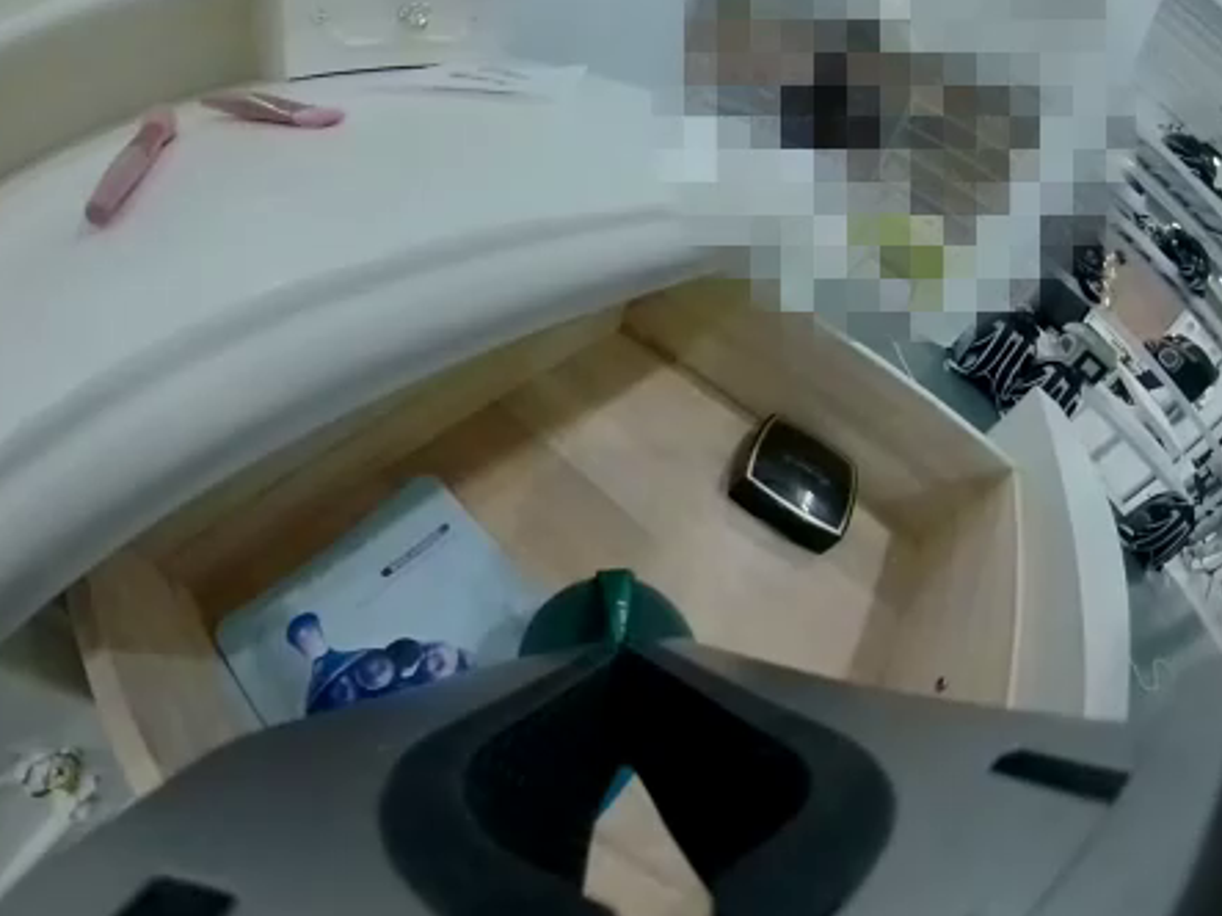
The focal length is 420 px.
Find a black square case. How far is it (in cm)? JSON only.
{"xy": [793, 484], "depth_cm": 21.4}
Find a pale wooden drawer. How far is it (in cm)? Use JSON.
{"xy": [953, 553], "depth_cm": 18.8}
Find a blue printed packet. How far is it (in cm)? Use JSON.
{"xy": [359, 613], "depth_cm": 14.1}
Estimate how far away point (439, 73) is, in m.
0.207
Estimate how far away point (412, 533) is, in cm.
16.7
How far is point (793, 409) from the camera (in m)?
0.248
